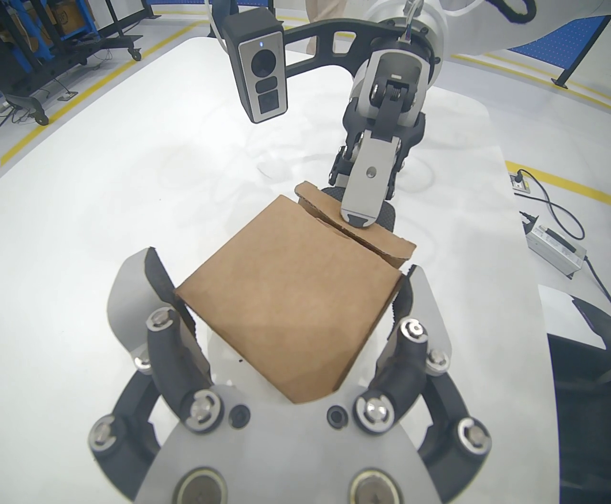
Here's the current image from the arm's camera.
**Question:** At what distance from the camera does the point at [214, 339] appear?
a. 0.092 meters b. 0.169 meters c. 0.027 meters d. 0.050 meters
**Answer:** b. 0.169 meters

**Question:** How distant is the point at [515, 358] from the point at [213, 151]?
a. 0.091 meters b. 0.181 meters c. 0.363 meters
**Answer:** c. 0.363 meters

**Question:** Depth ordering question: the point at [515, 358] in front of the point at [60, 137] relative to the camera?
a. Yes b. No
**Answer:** a. Yes

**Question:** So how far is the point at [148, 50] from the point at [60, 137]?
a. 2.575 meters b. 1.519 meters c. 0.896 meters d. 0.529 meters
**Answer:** a. 2.575 meters

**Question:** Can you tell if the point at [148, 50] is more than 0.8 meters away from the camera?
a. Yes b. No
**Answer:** a. Yes

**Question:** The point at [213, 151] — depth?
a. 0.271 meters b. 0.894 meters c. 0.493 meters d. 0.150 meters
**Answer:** a. 0.271 meters

